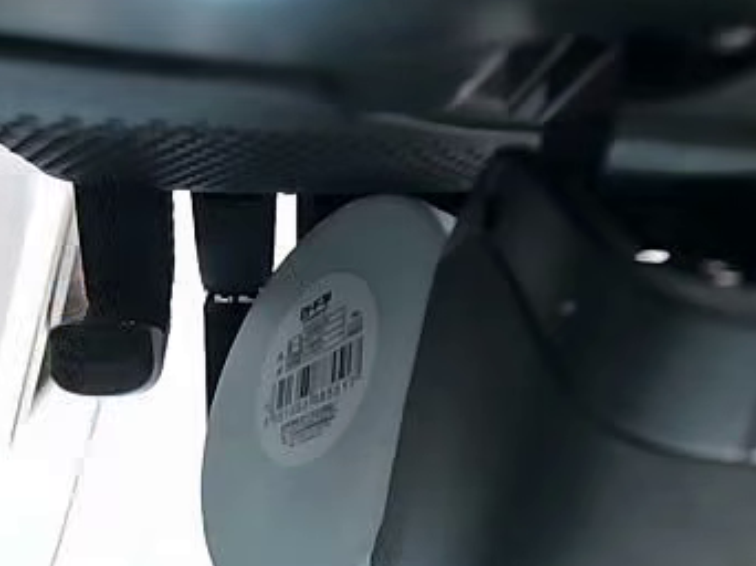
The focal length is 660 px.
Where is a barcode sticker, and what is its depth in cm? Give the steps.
Pixel: (315, 401)
Edges: (292, 465), (340, 274)
Size in the image = √((340 - 292)² + (465 - 274)²) = 197 px
Actual size ≈ 3.0 cm
Distance from the camera = focal length × actual size / size in the image = 660 × 3.0 / 197 = 10.1 cm
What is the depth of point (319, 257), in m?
0.108
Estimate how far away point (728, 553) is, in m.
0.045
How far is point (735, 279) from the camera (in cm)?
3.8
